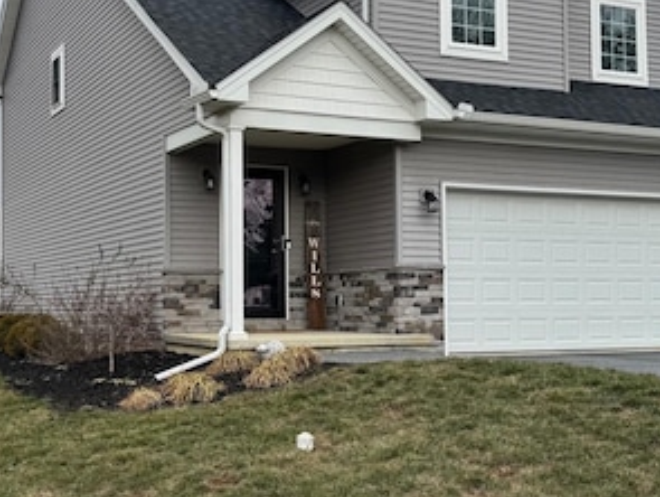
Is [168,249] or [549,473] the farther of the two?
[168,249]

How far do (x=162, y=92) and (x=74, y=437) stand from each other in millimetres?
5737

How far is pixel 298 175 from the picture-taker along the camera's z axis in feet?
44.2

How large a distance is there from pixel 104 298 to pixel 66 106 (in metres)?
4.42

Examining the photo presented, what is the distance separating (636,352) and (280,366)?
21.1 feet

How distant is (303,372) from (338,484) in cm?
315

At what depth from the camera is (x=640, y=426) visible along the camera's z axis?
6766mm

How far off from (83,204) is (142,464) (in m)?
8.85

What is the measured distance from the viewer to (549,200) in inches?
528

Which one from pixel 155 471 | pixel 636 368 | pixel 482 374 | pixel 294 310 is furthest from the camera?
pixel 294 310

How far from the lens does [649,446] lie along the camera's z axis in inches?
253

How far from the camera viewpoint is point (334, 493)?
240 inches

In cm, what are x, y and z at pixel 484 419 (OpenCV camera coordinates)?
(110, 122, 728)

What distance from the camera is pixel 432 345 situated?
12.1 meters

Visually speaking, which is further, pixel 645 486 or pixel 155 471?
pixel 155 471

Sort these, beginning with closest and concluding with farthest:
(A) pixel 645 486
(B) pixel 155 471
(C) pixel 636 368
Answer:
(A) pixel 645 486, (B) pixel 155 471, (C) pixel 636 368

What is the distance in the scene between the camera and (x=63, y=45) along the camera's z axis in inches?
637

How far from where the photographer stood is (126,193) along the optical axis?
1356cm

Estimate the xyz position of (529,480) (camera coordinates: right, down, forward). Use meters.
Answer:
(1.18, 1.38, 6.08)

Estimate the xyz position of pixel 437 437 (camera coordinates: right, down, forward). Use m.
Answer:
(0.73, 1.30, 6.99)

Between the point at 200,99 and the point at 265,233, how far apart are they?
9.86 ft

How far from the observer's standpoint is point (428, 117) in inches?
464

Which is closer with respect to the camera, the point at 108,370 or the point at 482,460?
the point at 482,460
